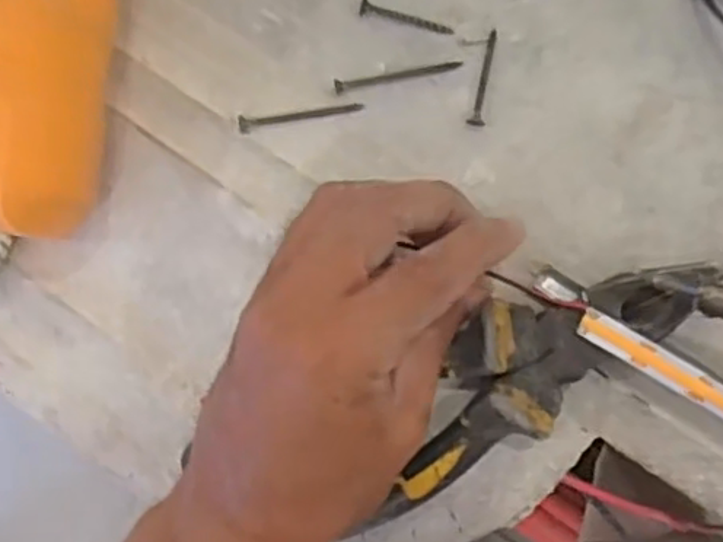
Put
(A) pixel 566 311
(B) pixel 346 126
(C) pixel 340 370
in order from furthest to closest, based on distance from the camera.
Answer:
(B) pixel 346 126, (A) pixel 566 311, (C) pixel 340 370

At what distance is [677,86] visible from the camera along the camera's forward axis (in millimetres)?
309

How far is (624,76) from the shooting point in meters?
0.311

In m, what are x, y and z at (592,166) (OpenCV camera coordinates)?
(0.085, -0.038, 0.313)

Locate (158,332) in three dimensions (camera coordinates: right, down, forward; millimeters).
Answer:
(-81, 25, 342)

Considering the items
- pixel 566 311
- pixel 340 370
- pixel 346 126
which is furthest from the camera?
pixel 346 126

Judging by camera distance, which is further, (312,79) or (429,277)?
(312,79)

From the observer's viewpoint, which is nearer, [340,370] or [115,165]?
[340,370]

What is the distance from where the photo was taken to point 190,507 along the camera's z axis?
27.2 cm

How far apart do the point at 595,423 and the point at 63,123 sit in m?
0.217

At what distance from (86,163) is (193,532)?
13.5 cm

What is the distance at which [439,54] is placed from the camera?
1.046 feet

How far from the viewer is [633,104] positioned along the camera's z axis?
0.311 meters

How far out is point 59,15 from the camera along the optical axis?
0.941 ft

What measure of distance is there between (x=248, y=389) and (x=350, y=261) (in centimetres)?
4.9

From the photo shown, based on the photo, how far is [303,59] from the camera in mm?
326

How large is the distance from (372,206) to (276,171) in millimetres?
77

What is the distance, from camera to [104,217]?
1.118 feet

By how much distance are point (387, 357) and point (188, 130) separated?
0.139 m

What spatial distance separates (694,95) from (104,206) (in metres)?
0.228

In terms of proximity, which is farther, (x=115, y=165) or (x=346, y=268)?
(x=115, y=165)

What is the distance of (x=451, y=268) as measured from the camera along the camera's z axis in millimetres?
256

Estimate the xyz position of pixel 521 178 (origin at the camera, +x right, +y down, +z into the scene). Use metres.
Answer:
(0.059, -0.034, 0.315)
